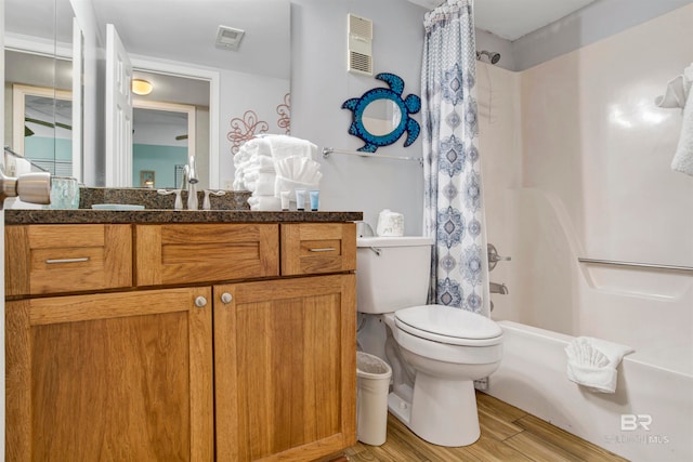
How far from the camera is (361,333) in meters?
1.96

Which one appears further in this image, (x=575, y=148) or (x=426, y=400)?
(x=575, y=148)

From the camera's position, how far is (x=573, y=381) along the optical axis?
1.56 meters

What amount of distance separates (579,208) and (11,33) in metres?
2.65

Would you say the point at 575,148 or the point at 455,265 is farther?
the point at 575,148

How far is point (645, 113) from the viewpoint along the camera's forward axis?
200 cm

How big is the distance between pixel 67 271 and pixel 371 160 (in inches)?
58.1

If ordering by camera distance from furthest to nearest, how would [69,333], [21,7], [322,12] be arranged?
1. [322,12]
2. [21,7]
3. [69,333]

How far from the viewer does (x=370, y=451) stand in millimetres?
1525

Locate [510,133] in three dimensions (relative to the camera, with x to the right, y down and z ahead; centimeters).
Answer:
(111, -66, 260)

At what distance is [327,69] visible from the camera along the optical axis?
192 centimetres

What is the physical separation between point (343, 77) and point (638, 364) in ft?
5.80

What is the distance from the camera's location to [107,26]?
153cm

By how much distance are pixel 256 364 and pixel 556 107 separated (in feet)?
7.78

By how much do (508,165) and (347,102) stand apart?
49.4 inches

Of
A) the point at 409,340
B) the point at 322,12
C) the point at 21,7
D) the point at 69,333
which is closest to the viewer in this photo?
the point at 69,333

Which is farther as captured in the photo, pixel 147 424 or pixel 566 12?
pixel 566 12

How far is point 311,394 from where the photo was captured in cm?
123

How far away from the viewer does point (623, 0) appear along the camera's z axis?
2.14 m

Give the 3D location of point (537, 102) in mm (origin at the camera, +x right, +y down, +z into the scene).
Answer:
(1266, -853, 2545)

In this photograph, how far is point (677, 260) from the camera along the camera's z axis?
187cm

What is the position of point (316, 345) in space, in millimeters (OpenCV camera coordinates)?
(-96, 368, 1233)

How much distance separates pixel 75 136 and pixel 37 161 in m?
0.21
